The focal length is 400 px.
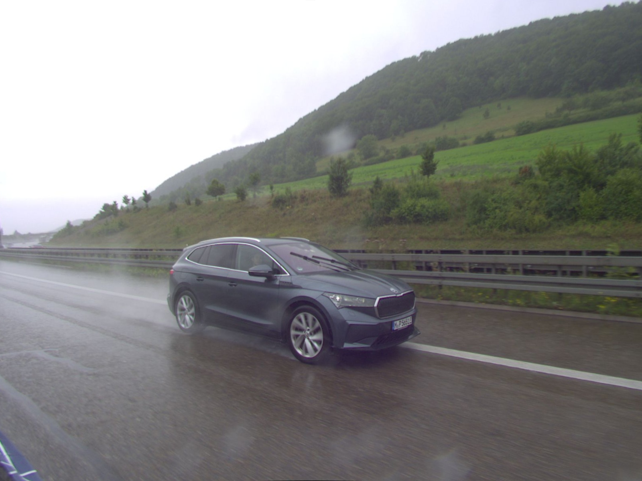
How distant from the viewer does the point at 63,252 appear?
29077 millimetres

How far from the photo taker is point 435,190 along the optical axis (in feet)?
129

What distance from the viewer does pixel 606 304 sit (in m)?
7.81

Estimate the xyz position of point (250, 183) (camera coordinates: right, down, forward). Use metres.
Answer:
(-12.62, -9.88, 70.62)

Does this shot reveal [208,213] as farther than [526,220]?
Yes

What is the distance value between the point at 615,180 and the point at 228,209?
5719cm

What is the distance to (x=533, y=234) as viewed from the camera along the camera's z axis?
29475mm

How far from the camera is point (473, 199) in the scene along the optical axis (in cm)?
3421

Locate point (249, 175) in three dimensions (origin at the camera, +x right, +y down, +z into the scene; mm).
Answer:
(-12707, -11194, 70839)

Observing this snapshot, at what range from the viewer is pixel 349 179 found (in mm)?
53935

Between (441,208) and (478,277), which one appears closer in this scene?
(478,277)

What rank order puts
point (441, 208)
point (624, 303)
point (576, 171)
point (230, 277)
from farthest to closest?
point (441, 208) → point (576, 171) → point (624, 303) → point (230, 277)

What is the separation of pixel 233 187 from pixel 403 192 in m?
41.8

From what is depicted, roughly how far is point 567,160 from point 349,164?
27643 millimetres

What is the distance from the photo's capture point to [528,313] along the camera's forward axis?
339 inches

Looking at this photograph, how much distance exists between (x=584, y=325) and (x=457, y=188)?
120 feet

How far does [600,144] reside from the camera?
31453 millimetres

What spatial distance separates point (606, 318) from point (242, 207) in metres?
65.0

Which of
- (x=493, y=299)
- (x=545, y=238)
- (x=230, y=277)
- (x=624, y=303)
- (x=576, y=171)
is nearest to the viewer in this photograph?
(x=230, y=277)

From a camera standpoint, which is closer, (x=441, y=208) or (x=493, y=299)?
(x=493, y=299)

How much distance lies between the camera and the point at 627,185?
1080 inches

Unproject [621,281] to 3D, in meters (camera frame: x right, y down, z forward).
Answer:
(5.58, 0.74, 7.57)

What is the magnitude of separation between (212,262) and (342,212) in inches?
1653
